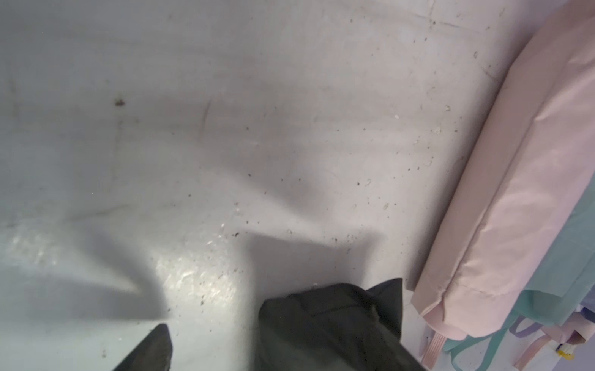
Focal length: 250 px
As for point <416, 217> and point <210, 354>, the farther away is point <416, 217>.
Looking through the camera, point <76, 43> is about 6.1 centimeters away.
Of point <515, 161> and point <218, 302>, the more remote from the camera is point <515, 161>.
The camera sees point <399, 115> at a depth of 12.5 centimeters.
